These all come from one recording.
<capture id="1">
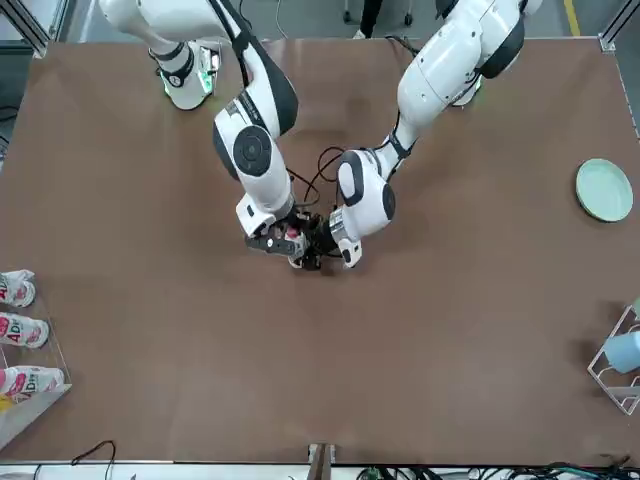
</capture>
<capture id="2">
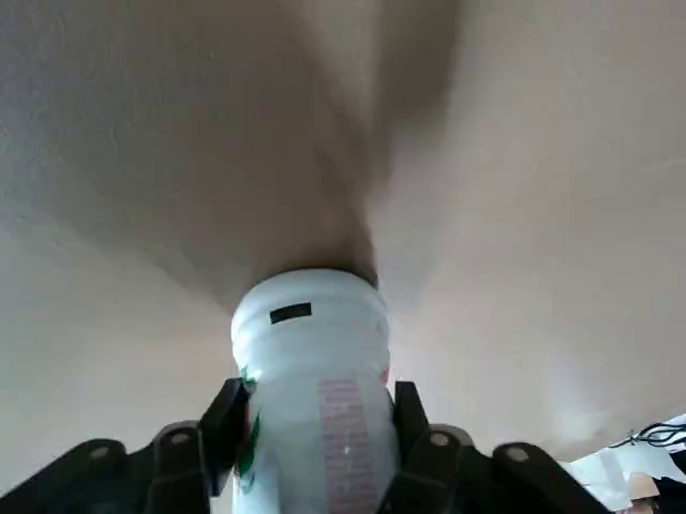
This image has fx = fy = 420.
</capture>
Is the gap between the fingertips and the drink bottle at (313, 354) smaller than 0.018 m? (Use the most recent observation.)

Nope

